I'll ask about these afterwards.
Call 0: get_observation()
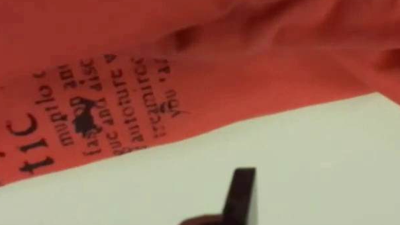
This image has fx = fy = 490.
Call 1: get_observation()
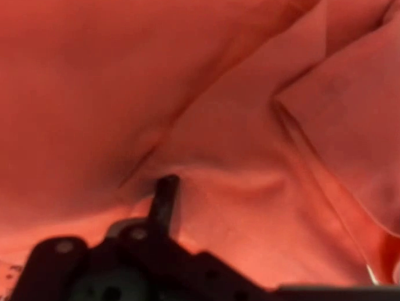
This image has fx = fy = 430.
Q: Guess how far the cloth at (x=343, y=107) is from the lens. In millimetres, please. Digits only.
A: 153
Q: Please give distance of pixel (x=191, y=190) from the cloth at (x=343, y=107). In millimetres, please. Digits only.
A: 63
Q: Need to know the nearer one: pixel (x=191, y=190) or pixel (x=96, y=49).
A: pixel (x=96, y=49)
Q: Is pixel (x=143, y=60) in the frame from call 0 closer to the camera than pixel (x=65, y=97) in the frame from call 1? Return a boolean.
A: False
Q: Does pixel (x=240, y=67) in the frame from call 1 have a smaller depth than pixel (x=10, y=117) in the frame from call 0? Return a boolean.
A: True
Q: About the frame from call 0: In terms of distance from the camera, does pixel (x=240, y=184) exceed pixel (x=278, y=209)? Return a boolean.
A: False
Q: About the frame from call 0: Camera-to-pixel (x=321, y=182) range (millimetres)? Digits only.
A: 244
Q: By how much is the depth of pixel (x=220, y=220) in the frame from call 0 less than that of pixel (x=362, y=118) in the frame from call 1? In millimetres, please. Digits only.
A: 28
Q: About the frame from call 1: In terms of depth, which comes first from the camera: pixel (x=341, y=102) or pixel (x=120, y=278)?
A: pixel (x=120, y=278)
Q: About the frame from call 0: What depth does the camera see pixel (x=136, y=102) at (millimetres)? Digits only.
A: 193
